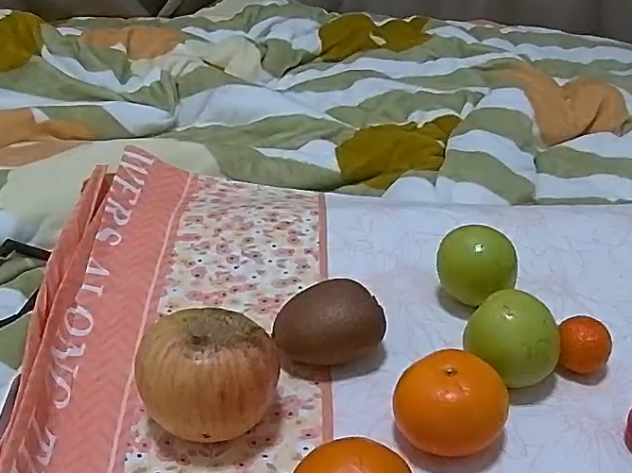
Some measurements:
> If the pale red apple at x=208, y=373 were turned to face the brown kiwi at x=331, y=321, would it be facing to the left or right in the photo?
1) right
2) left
1
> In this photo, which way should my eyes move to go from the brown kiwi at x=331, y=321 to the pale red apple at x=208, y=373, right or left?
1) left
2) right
1
